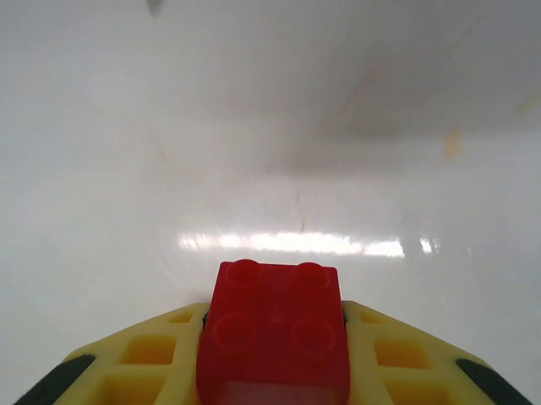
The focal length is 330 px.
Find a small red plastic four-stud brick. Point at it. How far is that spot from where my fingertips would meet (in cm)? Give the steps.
Where the fingertips would meet: pixel (273, 321), depth ≈ 9.4 cm
Small red plastic four-stud brick: pixel (273, 345), depth ≈ 6.1 cm
Ahead = object depth - fingertip depth = 6.1 - 9.4 = -3.3 cm
Right of the fingertips ≈ -0.1 cm
Down from the fingertips ≈ -0.7 cm
Total distance = sqrt(ahead^2 + right^2 + down^2) = sqrt((-3.3)^2 + (-0.1)^2 + (-0.7)^2) = 3.4 cm
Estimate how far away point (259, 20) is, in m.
0.140
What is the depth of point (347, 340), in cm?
6.9
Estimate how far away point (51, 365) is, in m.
0.262
